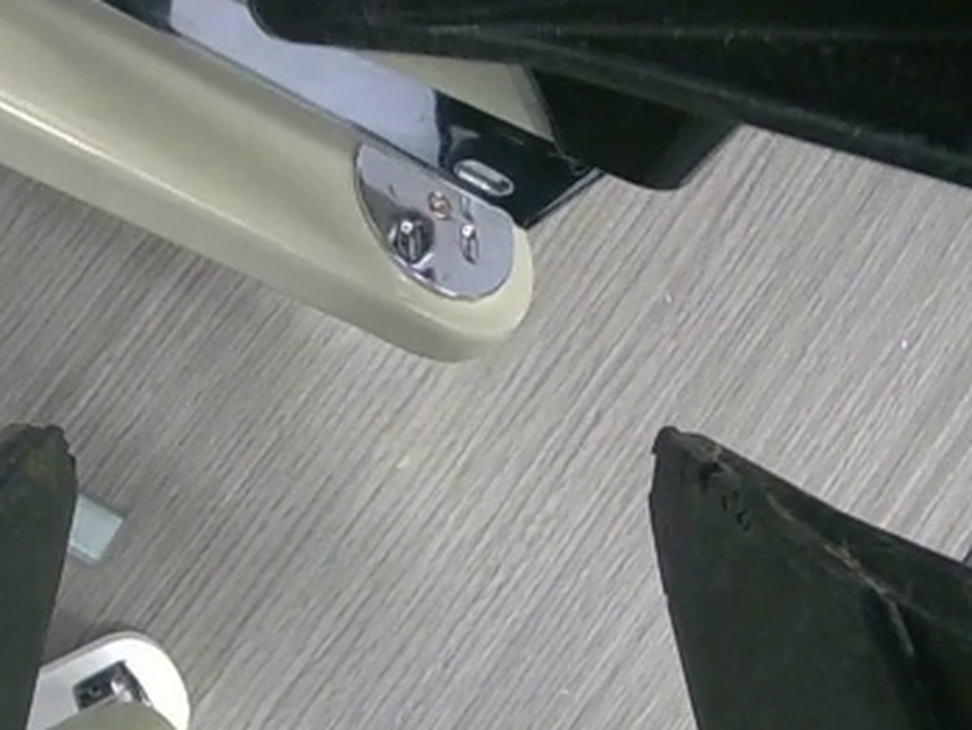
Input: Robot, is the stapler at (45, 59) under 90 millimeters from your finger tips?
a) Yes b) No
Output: a
